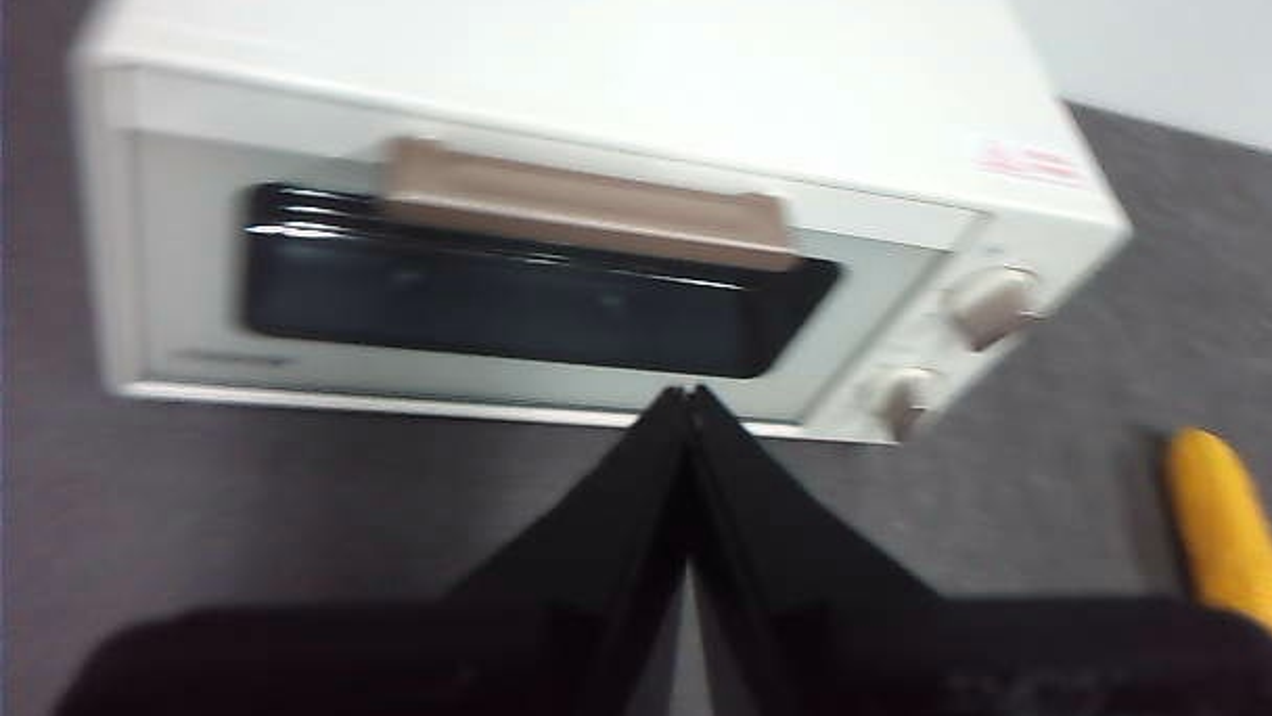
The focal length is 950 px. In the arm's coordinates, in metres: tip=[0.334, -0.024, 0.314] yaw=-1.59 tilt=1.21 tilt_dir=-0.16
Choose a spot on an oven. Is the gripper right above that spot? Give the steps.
Oven: at (568, 99)
Where the gripper would land: below the picture
Gap right in the picture ~ -0.011 m
Gap up in the picture ~ 0.193 m
Picture right, in the arm's axes = (cos(yaw), sin(yaw)) = (cos(-1.59), sin(-1.59)) = (-0.019, -1.000)
Picture up, in the arm's axes = (-sin(yaw), cos(yaw)) = (1.000, -0.019)
Move = gap right * picture right + gap up * picture up = -0.011 * (-0.019, -1.000) + 0.193 * (1.000, -0.019) = (0.193, 0.007) m
New position = tip + move = (0.334, -0.024) + (0.193, 0.007) = (0.527, -0.017) m
Length of the move = sqrt(0.193**2 + 0.007**2) = 0.193 m
Lined up (within 0.02 m)? 0.193 >= 0.02, so no
